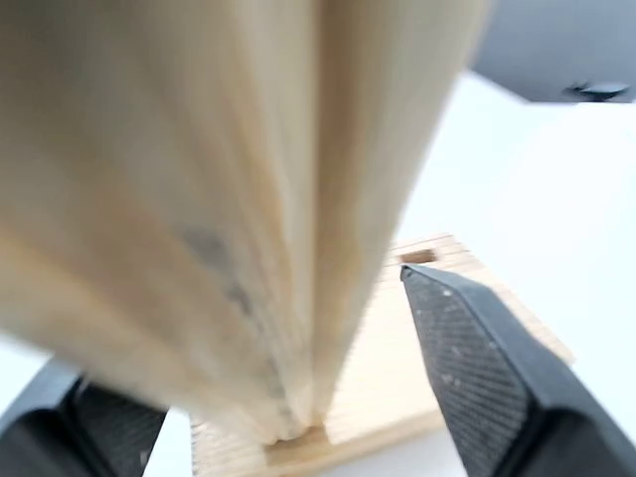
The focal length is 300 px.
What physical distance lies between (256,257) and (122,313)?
2.8cm

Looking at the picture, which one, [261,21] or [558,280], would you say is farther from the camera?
[558,280]

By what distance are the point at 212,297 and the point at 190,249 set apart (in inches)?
0.46

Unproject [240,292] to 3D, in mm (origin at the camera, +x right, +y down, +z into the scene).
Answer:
(-16, 8, 69)

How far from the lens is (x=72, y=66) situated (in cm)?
4.8

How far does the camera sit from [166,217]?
56 mm

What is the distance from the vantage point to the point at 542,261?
0.926ft

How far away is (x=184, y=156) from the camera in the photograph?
55 millimetres

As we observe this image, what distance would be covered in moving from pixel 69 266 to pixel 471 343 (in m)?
0.08

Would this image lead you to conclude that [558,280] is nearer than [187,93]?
No

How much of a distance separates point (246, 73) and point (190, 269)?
40 mm

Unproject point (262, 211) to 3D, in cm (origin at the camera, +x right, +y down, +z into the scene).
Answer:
(-1.0, -1.0, 6.6)

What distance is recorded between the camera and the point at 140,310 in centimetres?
6.0

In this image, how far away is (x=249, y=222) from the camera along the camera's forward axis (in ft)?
0.21

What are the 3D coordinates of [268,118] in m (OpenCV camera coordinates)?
(-0.008, -0.028, 0.062)

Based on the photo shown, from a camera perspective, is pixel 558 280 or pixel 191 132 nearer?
pixel 191 132

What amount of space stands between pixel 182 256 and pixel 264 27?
0.152 ft

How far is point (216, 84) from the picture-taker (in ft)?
0.18

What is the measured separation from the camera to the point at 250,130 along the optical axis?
61mm

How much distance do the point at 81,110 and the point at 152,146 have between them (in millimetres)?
12

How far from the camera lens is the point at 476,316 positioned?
61 millimetres
